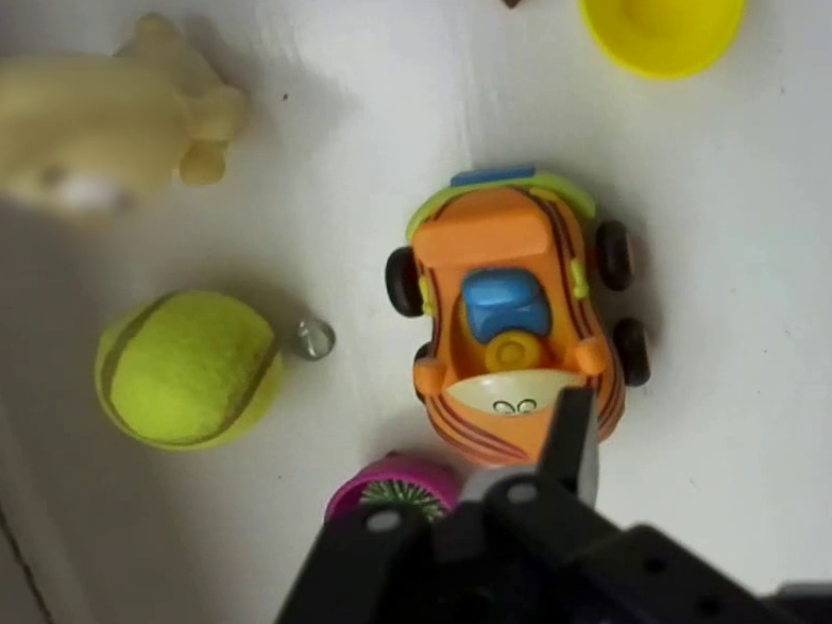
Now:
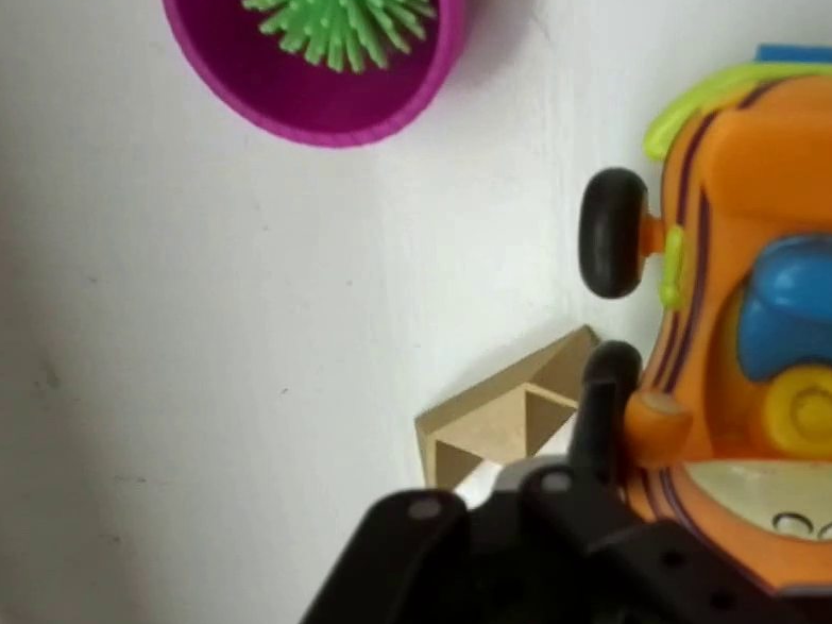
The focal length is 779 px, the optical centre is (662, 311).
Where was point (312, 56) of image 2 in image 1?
hidden
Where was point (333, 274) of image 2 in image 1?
out of view
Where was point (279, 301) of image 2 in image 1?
out of view
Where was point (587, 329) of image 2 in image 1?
out of view
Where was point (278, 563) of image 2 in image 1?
out of view
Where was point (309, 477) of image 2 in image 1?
out of view
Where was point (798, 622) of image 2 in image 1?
on the gripper
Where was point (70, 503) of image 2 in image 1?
out of view
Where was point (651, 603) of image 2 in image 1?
on the gripper
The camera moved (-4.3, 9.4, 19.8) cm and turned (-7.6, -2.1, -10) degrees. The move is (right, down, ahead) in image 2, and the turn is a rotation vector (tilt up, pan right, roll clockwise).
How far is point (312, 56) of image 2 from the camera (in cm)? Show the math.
Same point in image 1: hidden, so can't triangulate
Depth ~ 16.1 cm
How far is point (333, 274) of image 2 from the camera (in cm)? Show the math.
Same point in image 1: out of view, so can't triangulate
Depth ~ 21.6 cm
